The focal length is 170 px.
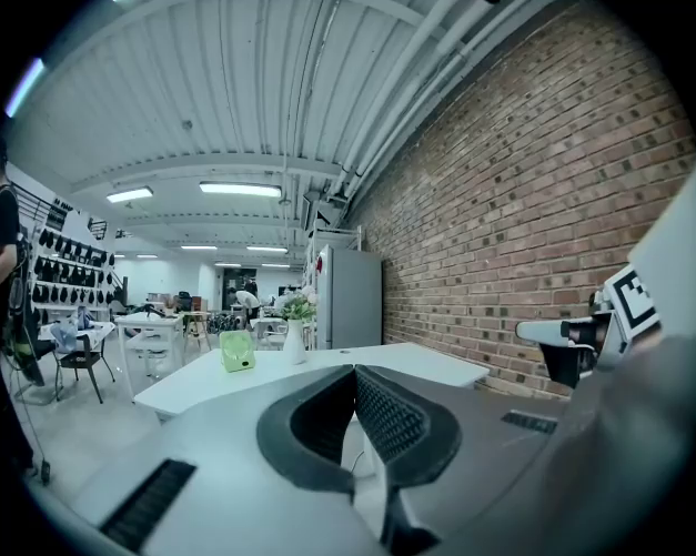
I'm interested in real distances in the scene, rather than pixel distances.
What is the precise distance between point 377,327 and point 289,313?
1.038 m

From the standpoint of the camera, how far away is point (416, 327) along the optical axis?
1.171 m

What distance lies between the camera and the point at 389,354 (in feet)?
2.735

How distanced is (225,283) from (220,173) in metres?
2.681

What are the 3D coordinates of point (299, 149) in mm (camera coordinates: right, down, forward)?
(-631, -1655, 1819)

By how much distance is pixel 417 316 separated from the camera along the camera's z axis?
46.11 inches

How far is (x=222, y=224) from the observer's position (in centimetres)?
330.6

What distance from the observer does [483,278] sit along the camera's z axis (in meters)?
0.712

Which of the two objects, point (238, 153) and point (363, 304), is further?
point (238, 153)

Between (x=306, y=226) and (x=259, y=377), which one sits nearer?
(x=259, y=377)

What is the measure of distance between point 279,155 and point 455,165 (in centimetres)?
210.4

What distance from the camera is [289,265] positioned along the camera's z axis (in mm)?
4216

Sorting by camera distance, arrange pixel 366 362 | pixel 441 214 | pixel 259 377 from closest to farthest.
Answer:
pixel 259 377, pixel 366 362, pixel 441 214

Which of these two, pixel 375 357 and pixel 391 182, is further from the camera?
pixel 391 182

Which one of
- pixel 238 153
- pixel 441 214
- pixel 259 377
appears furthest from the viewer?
pixel 238 153

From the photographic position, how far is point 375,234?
1.866m

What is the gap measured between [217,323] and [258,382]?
4157 mm

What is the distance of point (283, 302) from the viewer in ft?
2.227

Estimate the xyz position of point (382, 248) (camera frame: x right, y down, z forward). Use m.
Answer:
(0.359, -0.315, 1.720)

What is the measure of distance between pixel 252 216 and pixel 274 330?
2.564 m

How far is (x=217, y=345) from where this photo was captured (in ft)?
8.939

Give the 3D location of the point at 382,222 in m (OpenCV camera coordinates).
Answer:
(0.366, -0.597, 1.732)

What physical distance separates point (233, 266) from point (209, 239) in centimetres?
110.5
